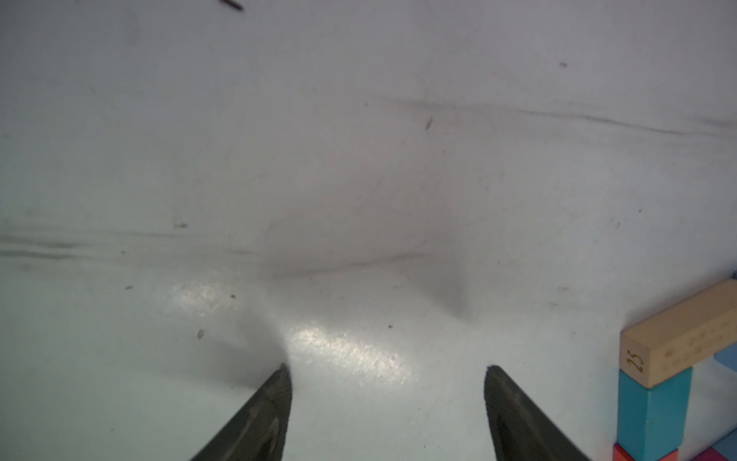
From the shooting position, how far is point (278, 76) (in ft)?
0.236

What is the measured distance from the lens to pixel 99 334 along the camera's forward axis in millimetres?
79

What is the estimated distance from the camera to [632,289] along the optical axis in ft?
0.424

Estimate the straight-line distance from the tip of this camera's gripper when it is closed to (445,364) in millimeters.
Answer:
36

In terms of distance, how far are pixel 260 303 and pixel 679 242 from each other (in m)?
0.196

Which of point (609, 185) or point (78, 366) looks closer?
point (78, 366)

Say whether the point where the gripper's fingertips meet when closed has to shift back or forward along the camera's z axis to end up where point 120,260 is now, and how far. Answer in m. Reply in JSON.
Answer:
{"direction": "back", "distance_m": 0.020}

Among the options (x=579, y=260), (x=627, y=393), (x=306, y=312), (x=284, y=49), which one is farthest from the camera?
(x=627, y=393)

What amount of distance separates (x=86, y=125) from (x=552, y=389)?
0.684ft

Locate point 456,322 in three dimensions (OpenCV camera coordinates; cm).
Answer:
(3.4, 3.7, 11.0)

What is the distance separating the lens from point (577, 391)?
14.2 cm

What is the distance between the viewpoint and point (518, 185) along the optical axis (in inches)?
3.86

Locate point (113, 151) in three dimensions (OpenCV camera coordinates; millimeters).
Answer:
(-69, -19, 68)

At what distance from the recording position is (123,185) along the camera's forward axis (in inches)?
2.77

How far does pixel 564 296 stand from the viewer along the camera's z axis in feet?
0.391

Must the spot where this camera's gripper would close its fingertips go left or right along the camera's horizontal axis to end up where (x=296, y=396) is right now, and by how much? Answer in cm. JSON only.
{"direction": "left", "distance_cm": 3.2}

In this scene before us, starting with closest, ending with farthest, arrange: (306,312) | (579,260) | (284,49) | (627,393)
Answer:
(284,49) → (306,312) → (579,260) → (627,393)

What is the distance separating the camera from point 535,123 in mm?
93

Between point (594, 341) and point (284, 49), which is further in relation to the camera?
point (594, 341)

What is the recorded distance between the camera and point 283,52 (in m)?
0.071

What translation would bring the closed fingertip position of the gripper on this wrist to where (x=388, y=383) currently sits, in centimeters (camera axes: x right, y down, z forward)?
(0.5, 1.1, 1.5)

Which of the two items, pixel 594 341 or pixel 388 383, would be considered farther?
pixel 594 341

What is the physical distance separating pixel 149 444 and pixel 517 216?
15.7cm

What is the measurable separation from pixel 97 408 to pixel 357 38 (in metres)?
0.137

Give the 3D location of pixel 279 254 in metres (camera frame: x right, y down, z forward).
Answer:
(-0.032, 0.007, 0.085)

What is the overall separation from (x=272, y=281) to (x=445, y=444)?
0.116 meters

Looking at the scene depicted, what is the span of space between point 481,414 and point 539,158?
0.380ft
